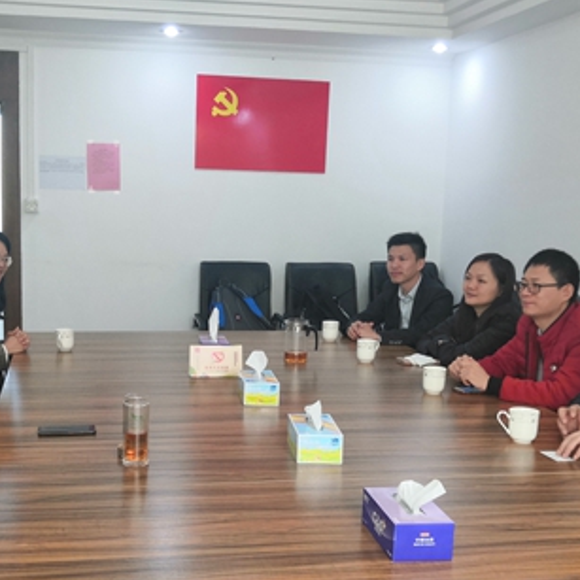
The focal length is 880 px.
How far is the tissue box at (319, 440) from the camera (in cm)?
240.1
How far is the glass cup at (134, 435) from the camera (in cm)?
220.9
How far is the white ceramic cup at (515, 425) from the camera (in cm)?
256.0
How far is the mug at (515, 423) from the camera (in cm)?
256.0
